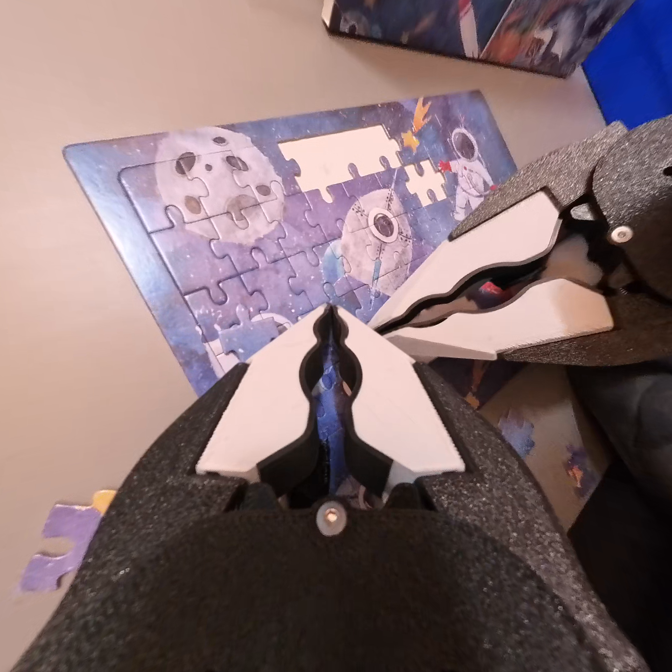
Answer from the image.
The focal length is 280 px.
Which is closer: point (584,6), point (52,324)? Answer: Point (52,324), by the look of it.
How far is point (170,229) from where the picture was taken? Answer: That's 13.1 cm.
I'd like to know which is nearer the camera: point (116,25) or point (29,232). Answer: Point (29,232), by the look of it.
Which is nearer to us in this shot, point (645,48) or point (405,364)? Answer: Point (405,364) is in front.
